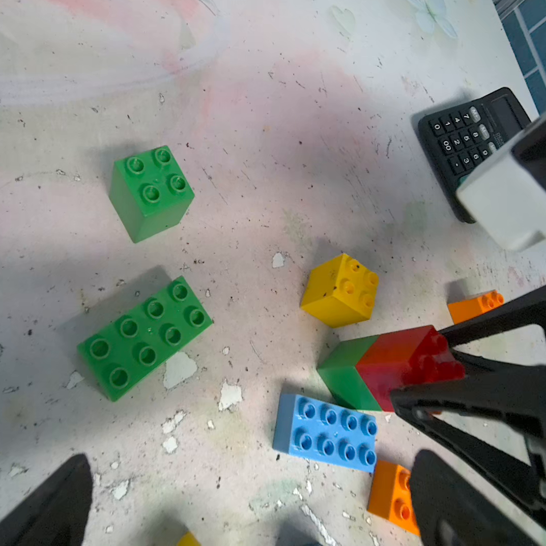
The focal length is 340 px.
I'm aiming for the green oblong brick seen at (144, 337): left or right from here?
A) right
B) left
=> B
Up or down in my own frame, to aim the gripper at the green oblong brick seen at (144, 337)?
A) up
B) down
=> B
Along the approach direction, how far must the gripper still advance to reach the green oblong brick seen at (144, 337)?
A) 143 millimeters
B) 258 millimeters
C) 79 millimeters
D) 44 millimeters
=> C
